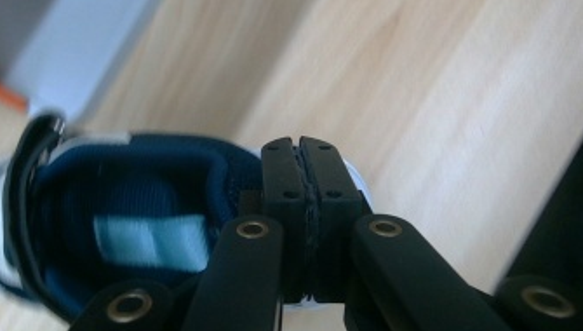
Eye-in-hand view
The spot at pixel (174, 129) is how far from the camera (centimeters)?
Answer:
22.2 centimetres
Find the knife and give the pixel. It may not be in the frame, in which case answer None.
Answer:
None
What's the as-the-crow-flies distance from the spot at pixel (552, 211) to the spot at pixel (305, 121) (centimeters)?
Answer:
14.4 centimetres
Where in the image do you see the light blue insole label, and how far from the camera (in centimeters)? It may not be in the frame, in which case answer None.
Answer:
(117, 223), 14.1 centimetres
